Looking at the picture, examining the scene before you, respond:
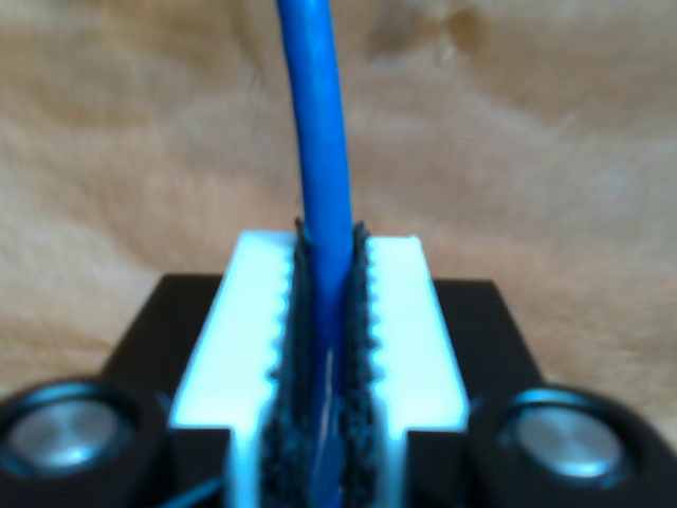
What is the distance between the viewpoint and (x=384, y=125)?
0.253m

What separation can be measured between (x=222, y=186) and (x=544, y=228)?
13.5 centimetres

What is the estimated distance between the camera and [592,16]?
23.2cm

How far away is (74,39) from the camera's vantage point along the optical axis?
246mm

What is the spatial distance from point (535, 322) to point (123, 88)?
20.0cm

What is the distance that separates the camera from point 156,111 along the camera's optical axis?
0.257m

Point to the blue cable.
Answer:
[316, 127]

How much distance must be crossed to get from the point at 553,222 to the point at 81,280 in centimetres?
21.0

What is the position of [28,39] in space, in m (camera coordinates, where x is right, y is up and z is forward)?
(-0.121, 0.081, 0.247)

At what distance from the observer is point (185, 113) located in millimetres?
257

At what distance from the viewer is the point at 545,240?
271 mm

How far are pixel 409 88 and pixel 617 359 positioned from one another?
15.9cm

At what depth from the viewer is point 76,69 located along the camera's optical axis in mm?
251

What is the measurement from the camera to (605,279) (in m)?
0.278

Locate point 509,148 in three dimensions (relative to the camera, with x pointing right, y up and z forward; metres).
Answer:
(0.064, 0.041, 0.254)
